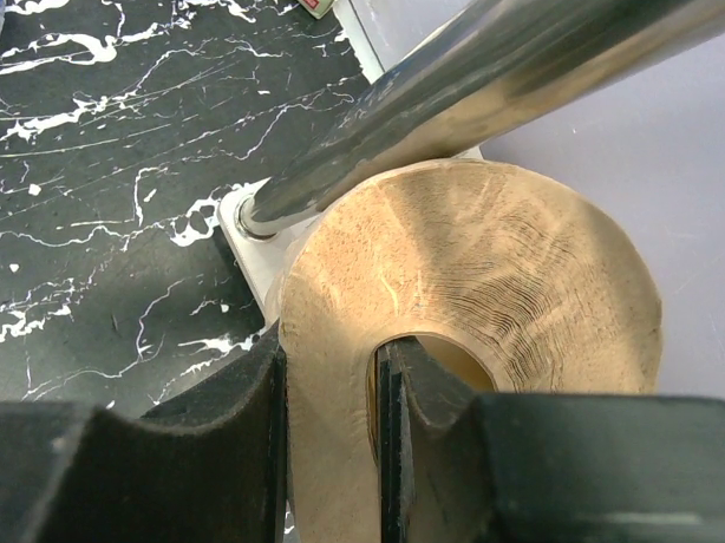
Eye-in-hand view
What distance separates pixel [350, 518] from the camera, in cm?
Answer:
12.4 cm
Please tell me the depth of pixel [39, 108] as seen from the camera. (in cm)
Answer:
28.7 cm
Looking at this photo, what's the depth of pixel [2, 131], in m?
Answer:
0.278 m
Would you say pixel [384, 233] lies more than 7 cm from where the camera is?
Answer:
Yes
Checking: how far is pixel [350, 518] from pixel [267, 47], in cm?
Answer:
33.5 cm
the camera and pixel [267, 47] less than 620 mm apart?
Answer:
Yes
